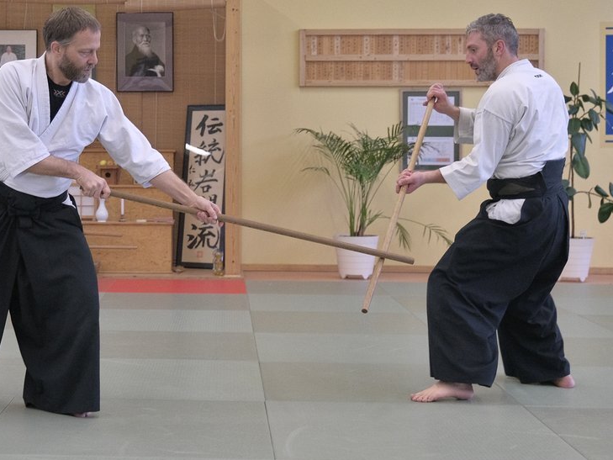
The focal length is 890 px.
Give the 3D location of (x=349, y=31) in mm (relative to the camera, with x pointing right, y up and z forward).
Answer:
(338, 1571, 7012)

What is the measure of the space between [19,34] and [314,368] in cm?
461

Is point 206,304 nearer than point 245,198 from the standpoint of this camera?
Yes

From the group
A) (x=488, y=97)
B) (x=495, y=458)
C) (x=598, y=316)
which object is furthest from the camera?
(x=598, y=316)

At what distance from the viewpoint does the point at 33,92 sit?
291 cm

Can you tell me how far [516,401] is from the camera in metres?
3.31

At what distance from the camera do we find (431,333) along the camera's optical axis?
3.28 metres

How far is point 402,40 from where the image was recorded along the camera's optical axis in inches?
278

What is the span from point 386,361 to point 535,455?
131 cm

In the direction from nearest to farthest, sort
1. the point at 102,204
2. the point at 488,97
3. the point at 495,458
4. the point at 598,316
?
1. the point at 495,458
2. the point at 488,97
3. the point at 598,316
4. the point at 102,204

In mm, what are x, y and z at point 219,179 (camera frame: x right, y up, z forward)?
(-691, 402, 7021)

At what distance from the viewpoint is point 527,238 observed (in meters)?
3.25

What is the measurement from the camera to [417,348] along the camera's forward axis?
4225mm

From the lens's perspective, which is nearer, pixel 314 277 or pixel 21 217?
pixel 21 217

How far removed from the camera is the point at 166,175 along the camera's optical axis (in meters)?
3.16

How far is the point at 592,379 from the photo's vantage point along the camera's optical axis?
3685 millimetres

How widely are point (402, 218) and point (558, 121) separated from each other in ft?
13.0

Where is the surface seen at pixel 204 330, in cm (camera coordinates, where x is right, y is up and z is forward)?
(-52, -52, 455)

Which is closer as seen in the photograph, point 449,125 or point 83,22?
point 83,22

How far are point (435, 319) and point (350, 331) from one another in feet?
4.51

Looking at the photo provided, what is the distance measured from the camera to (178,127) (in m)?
7.28

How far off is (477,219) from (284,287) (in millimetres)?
3082

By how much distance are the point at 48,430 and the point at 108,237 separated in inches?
157
